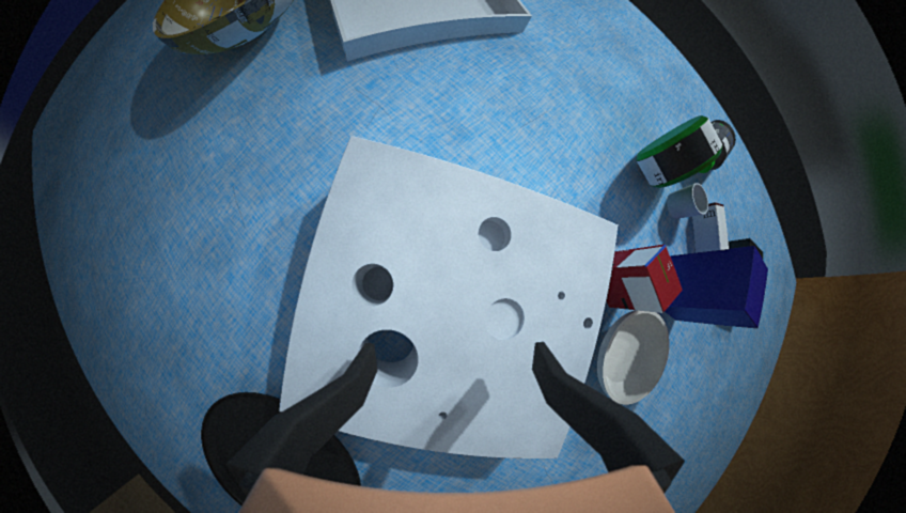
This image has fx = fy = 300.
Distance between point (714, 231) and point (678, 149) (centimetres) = 12.1 cm
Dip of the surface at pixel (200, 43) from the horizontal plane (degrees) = 78°
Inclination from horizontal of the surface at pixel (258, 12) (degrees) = 79°
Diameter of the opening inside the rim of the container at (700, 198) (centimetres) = 2.9 cm
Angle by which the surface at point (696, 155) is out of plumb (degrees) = 48°
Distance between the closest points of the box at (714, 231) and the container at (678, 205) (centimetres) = 1.8 cm
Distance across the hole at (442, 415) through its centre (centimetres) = 0.5 cm
